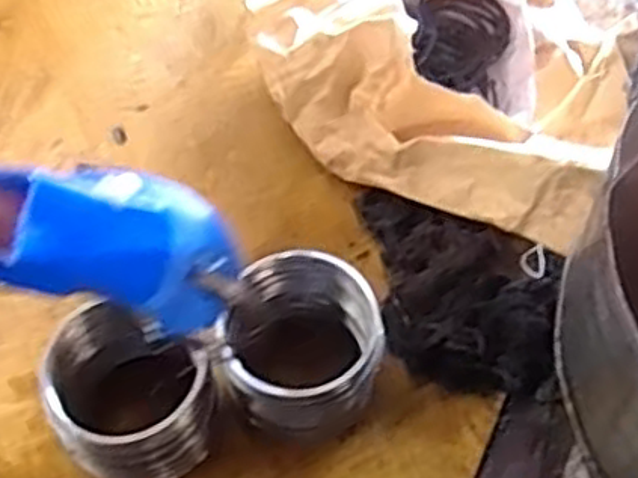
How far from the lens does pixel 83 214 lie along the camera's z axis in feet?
1.587

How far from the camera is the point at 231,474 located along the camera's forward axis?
0.968 meters

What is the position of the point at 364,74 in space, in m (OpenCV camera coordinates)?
(0.054, -0.197, 1.079)

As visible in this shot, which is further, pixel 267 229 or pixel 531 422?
pixel 267 229

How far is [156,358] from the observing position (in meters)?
1.048

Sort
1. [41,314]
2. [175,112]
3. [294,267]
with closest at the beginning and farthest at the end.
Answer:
[294,267] < [41,314] < [175,112]

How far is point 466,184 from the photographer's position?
3.321 feet

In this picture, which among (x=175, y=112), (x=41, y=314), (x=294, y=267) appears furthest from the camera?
(x=175, y=112)

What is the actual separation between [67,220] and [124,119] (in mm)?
797

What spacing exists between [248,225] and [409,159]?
0.766 ft

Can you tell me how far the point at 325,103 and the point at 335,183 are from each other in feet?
0.333

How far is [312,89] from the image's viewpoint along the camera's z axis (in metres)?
1.121

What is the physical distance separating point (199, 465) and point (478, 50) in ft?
2.149

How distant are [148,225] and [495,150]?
0.544 m

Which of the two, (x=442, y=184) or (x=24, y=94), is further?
(x=24, y=94)

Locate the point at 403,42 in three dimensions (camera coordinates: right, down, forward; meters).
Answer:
(0.098, -0.227, 1.038)

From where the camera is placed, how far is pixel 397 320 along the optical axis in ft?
3.374

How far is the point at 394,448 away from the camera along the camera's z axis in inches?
37.99

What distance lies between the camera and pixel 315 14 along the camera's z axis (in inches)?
45.09

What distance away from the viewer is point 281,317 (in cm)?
102.2

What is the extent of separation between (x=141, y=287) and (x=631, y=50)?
26.58 inches

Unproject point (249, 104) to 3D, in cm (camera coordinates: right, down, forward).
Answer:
(-9.3, -18.1, 121.9)

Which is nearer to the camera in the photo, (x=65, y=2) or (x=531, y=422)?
(x=531, y=422)
